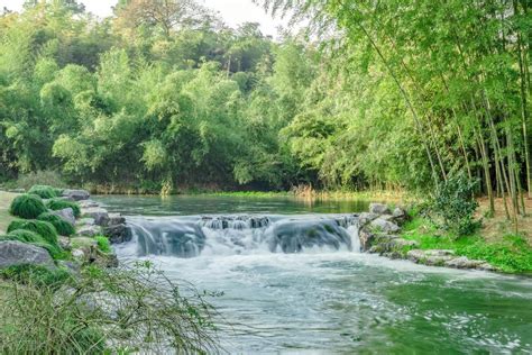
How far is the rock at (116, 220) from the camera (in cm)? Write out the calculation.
Endpoints: (109, 219), (125, 219)
True size ≈ 33.7 cm
Apparent size = 125 - 109 = 16 px
Focal length ≈ 600 px
Distance = focal length * true size / apparent size = 600 * 33.7 / 16 = 1263.8 cm
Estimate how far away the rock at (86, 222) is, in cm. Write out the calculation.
Endpoints: (75, 222), (94, 221)
True size ≈ 34.8 cm
Apparent size = sqrt((94 - 75)^2 + (222 - 221)^2) = 19 px
Distance = focal length * true size / apparent size = 600 * 34.8 / 19 = 1098.9 cm
